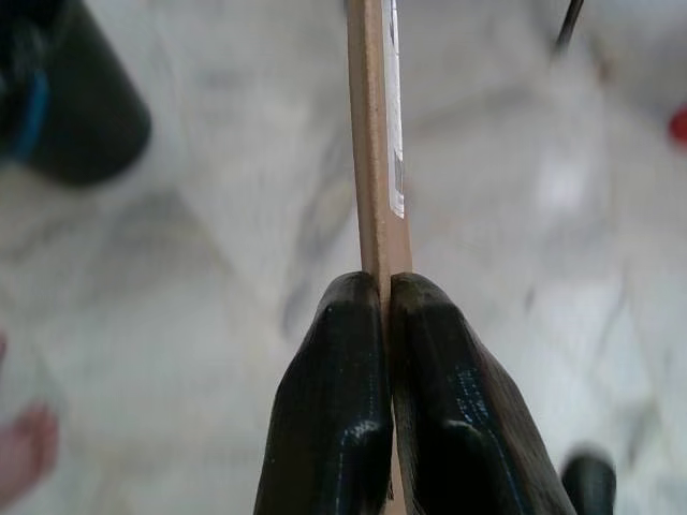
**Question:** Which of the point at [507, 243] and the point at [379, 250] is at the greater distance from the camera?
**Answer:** point at [507, 243]

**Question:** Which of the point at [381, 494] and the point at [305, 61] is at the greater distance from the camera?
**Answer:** point at [305, 61]

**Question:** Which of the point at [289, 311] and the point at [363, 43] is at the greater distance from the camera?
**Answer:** point at [289, 311]

